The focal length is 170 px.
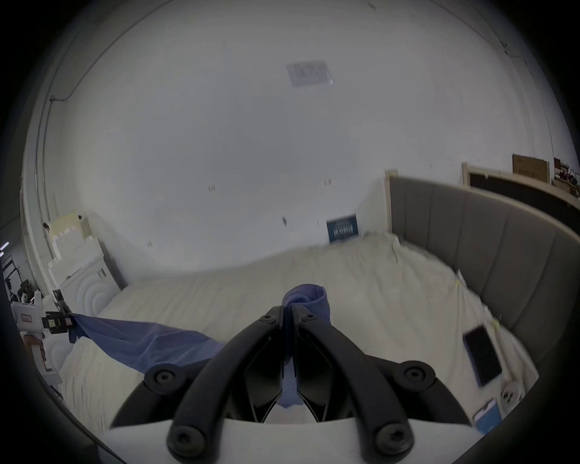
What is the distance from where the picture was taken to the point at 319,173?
2.787 feet

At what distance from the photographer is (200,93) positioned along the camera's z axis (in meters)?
0.661

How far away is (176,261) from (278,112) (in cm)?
111.6

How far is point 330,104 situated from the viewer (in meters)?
0.721

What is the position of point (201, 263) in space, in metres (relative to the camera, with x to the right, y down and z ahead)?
(-0.577, 0.202, 1.008)

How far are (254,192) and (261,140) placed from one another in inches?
10.84

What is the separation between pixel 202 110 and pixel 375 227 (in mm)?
1208

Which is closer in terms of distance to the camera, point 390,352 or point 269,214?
point 390,352

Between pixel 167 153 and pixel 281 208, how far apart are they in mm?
763

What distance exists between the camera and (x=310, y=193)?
88.5cm

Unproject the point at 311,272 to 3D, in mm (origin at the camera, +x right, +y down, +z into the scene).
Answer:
(89, 171, 707)

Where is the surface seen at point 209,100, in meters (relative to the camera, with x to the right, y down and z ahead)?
(-0.441, -0.721, 0.683)

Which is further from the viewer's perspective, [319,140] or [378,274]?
[319,140]

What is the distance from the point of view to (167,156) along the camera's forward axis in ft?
2.539

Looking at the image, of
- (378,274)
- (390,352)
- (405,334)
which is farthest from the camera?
(378,274)

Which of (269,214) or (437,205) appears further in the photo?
(269,214)

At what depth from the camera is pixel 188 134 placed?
74.2cm

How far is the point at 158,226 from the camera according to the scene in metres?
0.915

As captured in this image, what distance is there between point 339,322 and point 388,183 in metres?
0.731

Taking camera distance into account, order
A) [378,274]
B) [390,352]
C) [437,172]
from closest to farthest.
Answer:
[390,352] → [378,274] → [437,172]

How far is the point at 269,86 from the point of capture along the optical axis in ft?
2.227

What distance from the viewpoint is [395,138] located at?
778 millimetres

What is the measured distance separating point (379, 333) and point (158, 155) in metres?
1.320
